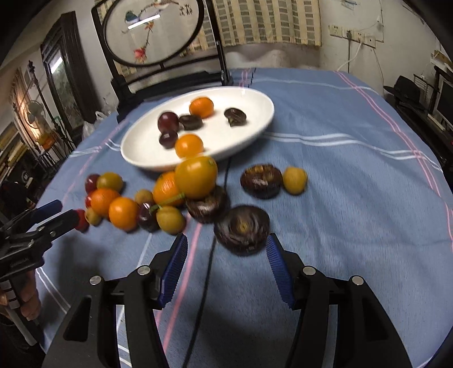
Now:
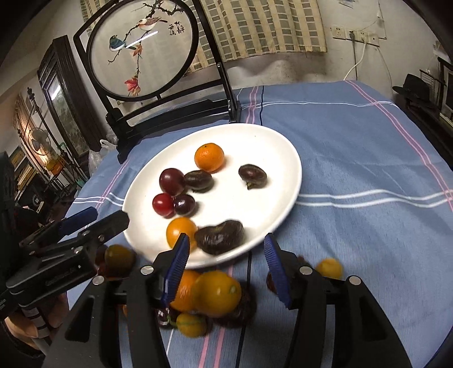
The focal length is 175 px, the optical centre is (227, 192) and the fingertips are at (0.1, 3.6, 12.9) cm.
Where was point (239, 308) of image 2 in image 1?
[214, 196]
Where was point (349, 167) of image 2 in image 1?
[321, 122]
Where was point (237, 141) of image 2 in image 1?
[226, 99]
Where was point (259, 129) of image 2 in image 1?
[245, 91]
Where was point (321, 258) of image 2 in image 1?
[287, 167]
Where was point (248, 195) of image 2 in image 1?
[230, 130]
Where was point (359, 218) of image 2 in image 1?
[324, 151]
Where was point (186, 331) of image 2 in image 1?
[163, 222]
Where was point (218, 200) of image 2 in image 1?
[205, 134]
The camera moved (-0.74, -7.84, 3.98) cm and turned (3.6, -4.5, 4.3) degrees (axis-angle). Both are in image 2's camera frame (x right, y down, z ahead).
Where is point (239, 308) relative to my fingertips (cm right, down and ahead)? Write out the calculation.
Same point in image 1: (214, 196)
Lens distortion: too large to triangulate
Estimated depth ≈ 11.6 cm
Right of the camera ≈ 1.0 cm
Down from the camera ≈ 9.2 cm
From the fingertips = (right, down, depth) − fingertips = (1.0, 9.2, 11.6) − (0.1, 3.6, 12.9) = (0.9, 5.6, -1.3) cm
Would closing now pinch that exact spot? no
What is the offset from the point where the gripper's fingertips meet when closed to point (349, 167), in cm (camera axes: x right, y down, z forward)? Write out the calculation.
Same point in image 1: (321, 122)
Lens distortion: too large to triangulate
Estimated depth ≈ 19.4 cm
Right of the camera ≈ 16.7 cm
Down from the camera ≈ -3.4 cm
From the fingertips = (right, down, depth) − fingertips = (16.7, -3.4, 19.4) − (0.1, 3.6, 12.9) = (16.6, -7.0, 6.5) cm
Would closing now pinch that exact spot? no
